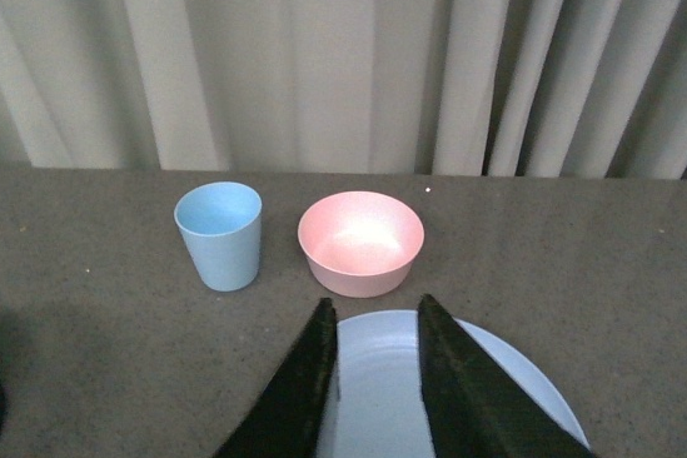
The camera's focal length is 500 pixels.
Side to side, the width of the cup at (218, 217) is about 6 cm.
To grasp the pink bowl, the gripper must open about 11 cm.
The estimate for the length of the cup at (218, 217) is 10 cm.
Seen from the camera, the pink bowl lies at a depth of 52 cm.
